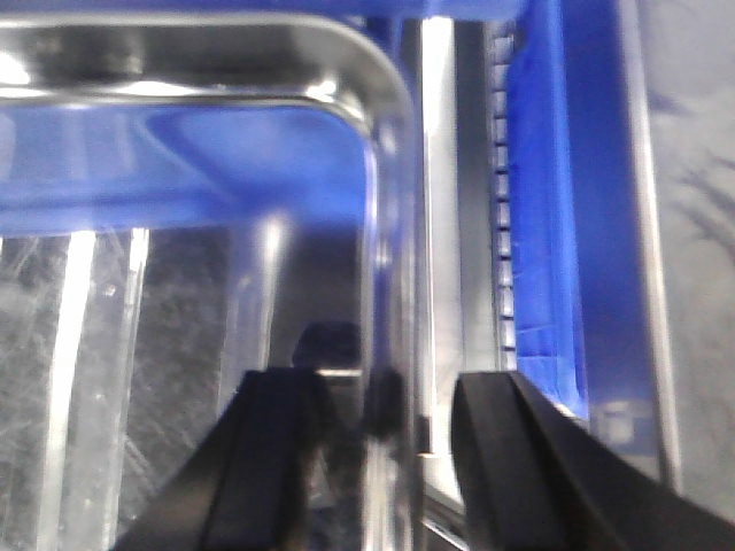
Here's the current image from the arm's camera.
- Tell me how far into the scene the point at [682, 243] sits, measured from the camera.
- From the lens, the point at [682, 243] is about 10.8 centimetres away.
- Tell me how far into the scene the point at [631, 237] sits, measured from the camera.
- From the lens, the point at [631, 237] is about 11.1 centimetres away.
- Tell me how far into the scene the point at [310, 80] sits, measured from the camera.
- From the lens, the point at [310, 80] is about 13.8 centimetres away.
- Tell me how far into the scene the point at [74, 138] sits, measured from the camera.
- From the lens, the point at [74, 138] is about 15.5 centimetres away.
